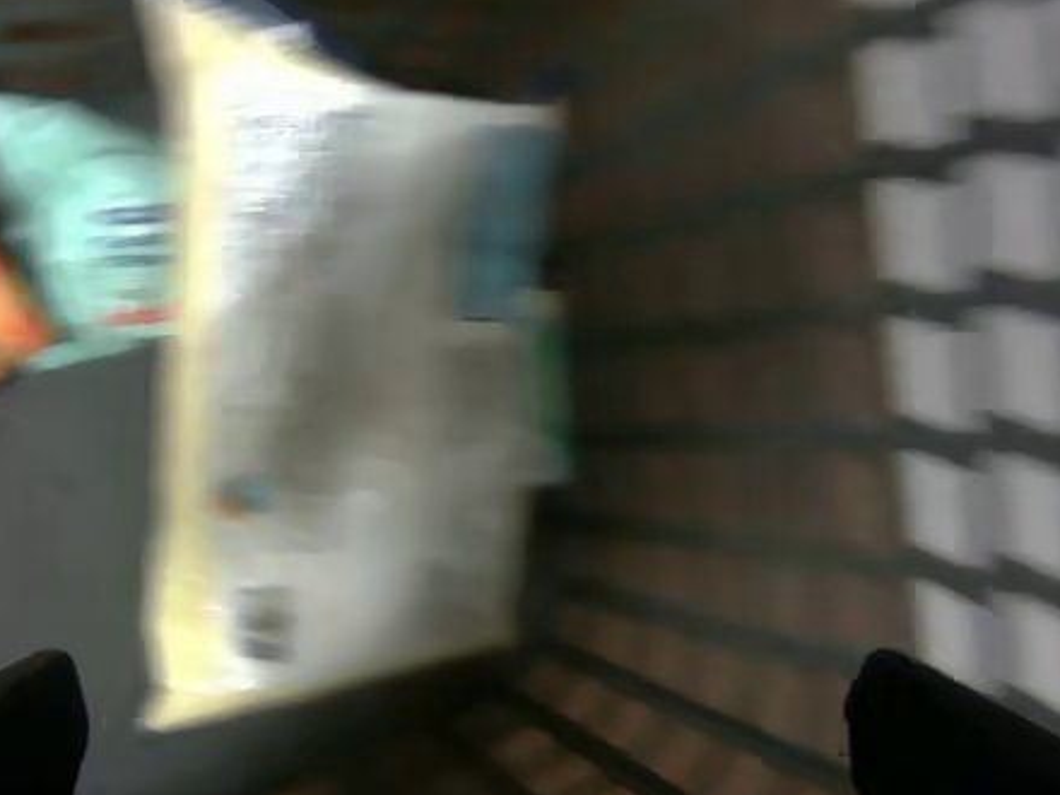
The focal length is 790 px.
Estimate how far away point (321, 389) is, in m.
0.275
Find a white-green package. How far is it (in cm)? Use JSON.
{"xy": [71, 167], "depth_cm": 21.7}
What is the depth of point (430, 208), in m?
0.280
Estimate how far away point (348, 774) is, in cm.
27.3
